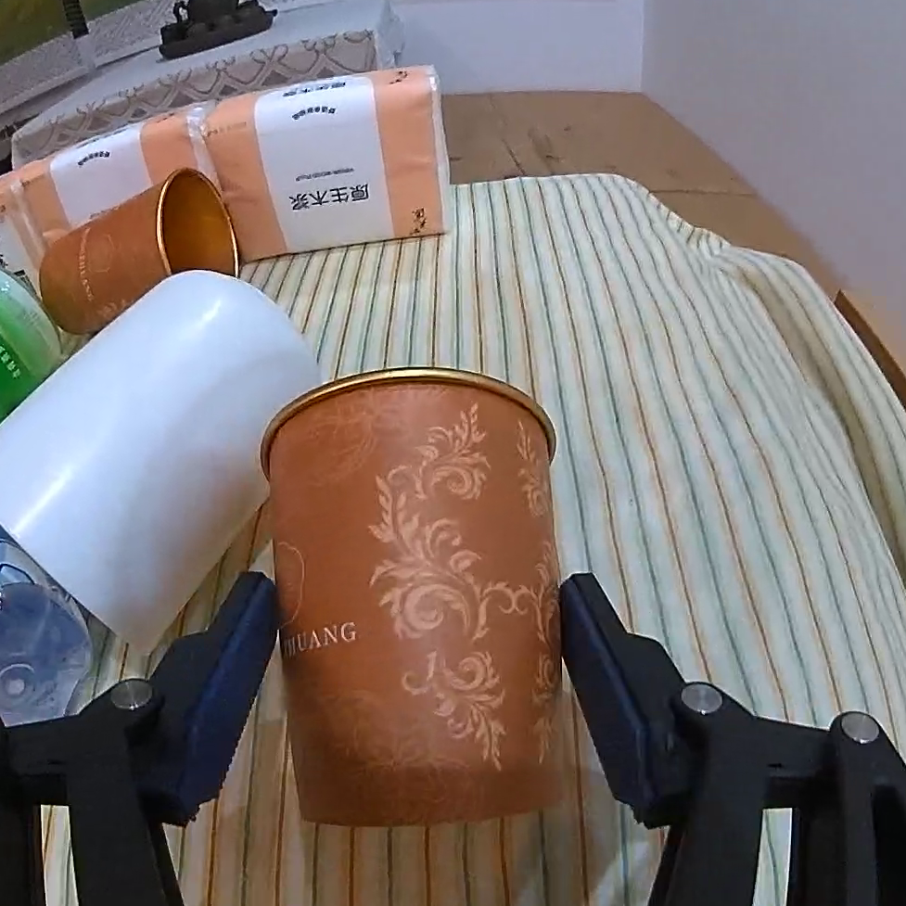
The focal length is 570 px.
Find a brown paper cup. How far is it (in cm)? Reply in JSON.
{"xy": [414, 534], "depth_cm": 9.9}
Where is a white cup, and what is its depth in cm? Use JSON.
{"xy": [125, 476], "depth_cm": 11.8}
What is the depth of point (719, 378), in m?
0.196
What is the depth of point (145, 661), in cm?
14.7
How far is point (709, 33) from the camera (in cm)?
91.1
